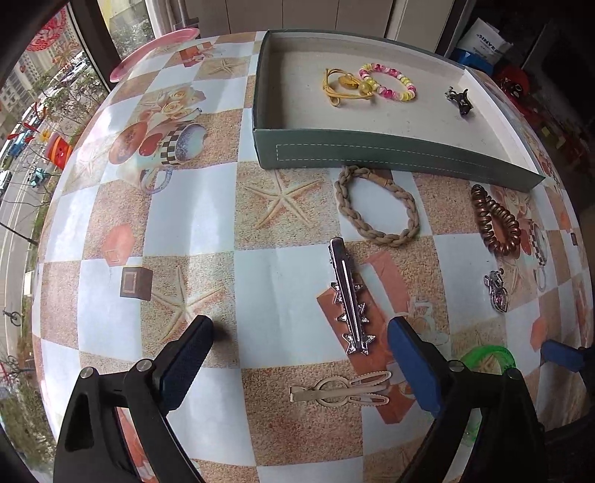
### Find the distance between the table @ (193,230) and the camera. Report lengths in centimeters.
13.0 cm.

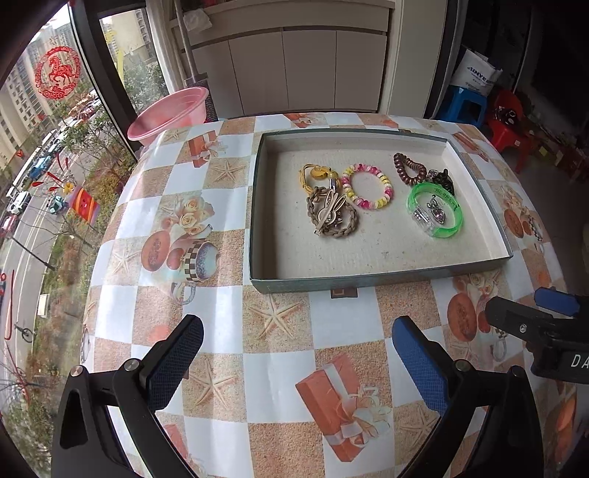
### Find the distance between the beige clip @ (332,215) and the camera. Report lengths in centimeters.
23.2 cm.

